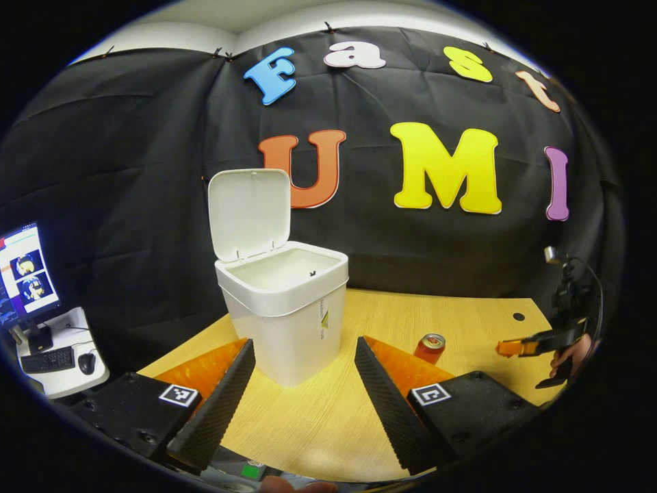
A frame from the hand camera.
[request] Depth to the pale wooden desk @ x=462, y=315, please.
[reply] 56.6 centimetres.
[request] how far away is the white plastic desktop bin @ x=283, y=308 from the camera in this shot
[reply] 27.5 centimetres.
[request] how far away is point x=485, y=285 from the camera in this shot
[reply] 60.0 centimetres.
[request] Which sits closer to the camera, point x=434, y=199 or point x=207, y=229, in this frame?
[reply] Point x=434, y=199.
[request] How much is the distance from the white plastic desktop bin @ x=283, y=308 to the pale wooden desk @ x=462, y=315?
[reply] 58.5 centimetres.
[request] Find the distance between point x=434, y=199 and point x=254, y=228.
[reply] 49.4 centimetres.
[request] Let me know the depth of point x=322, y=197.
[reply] 67.4 centimetres.
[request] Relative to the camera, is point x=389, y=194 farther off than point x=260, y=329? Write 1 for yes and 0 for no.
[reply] 1
